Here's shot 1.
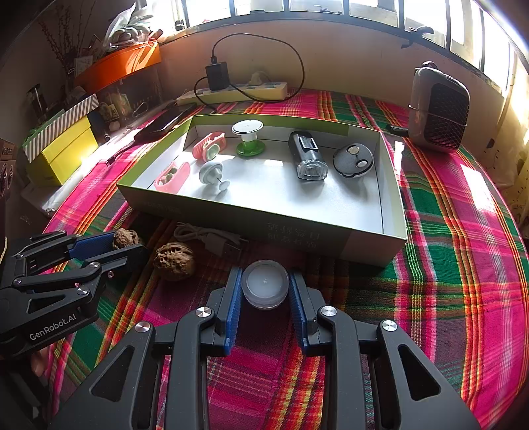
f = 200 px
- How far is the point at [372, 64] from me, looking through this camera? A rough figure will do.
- 319 millimeters
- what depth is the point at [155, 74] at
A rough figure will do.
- 418 millimeters
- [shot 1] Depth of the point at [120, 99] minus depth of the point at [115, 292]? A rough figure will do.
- 228 millimeters
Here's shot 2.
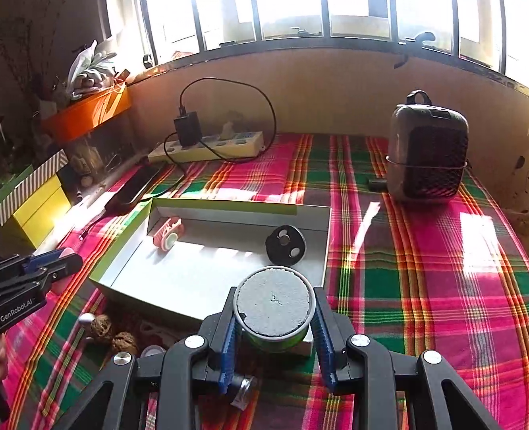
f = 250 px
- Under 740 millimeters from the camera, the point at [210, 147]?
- yes
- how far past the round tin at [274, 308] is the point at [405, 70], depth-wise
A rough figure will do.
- 269 millimeters
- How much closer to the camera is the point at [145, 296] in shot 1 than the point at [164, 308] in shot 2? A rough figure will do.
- 53 millimeters
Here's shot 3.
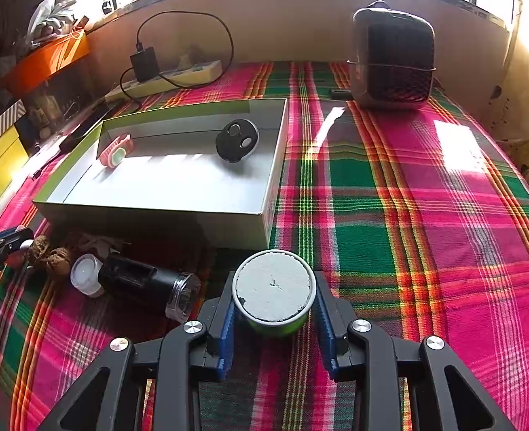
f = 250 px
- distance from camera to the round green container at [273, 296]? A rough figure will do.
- 95 millimeters
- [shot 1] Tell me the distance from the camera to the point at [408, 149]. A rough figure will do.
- 226 millimeters
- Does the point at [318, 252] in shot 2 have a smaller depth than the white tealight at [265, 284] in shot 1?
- no
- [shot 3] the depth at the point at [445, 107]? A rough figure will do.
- 288 millimeters
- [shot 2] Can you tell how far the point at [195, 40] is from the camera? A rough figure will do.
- 454 millimeters
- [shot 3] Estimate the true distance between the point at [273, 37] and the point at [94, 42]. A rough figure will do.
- 469 millimeters
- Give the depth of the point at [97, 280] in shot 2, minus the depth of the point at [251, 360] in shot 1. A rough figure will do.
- 128 millimeters
